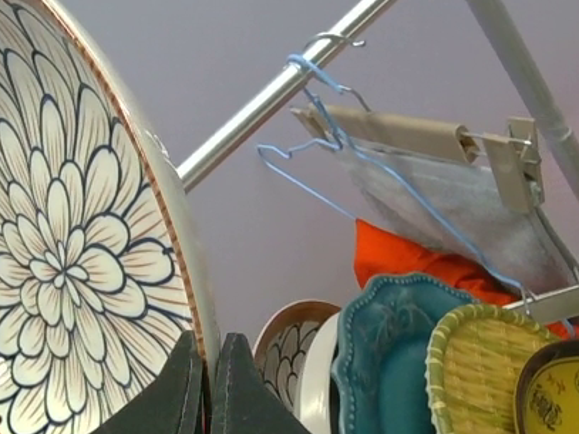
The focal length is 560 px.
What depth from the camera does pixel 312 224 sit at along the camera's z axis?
725 millimetres

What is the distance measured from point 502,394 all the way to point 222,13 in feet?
1.54

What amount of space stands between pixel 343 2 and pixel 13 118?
0.49 metres

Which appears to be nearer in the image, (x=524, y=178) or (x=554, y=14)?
(x=524, y=178)

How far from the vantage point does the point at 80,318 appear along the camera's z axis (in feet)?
0.68

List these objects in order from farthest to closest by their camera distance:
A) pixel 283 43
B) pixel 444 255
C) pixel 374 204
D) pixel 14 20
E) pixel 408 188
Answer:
1. pixel 283 43
2. pixel 374 204
3. pixel 444 255
4. pixel 408 188
5. pixel 14 20

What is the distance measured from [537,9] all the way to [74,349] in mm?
638

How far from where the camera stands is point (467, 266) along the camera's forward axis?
0.50 m

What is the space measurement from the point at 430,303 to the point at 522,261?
0.380 ft

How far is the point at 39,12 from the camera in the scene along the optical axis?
15.3cm

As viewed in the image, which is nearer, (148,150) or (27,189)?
(148,150)

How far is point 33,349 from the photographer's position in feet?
0.75

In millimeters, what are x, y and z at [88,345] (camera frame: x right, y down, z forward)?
(-77, 49, 205)

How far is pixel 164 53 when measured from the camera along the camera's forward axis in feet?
1.98

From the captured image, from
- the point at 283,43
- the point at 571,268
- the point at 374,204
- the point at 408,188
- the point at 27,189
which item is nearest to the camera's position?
the point at 27,189

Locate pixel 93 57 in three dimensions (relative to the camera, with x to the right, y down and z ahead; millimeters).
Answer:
(-44, -36, 125)

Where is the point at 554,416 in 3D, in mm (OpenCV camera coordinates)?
(139, 105, 294)

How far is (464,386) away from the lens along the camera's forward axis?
275 millimetres

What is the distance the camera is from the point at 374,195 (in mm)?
558

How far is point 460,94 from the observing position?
69.0 centimetres

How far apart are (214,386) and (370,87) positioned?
0.60 m

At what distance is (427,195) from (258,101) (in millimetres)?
151
